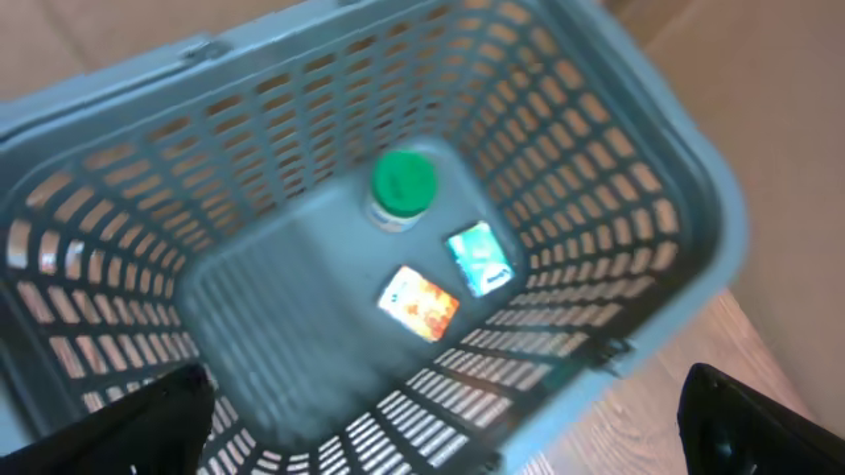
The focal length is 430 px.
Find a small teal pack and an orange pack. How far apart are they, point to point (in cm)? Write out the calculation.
Small teal pack: at (478, 257), depth ≈ 48.6 cm
Orange pack: at (419, 302), depth ≈ 46.0 cm
Gap in the image plane ≈ 8.2 cm
Depth gap = 48.6 - 46.0 = 2.6 cm
Total distance = √(gap in the image plane² + depth gap²) = √(8.2² + 2.6²) = 8.6 cm
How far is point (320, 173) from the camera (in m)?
0.453
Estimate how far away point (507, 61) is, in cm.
37.9
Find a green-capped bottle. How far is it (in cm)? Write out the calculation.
Position in the image: (402, 185)
Edge pixels: (369, 186), (433, 196)
Size in pixels = √((433 - 369)² + (196 - 186)²) = 65 px
True size ≈ 6.4 cm
Depth = focal length · true size / size in pixels = 430 · 6.4 / 65 = 42.3 cm
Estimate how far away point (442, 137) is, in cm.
51.9
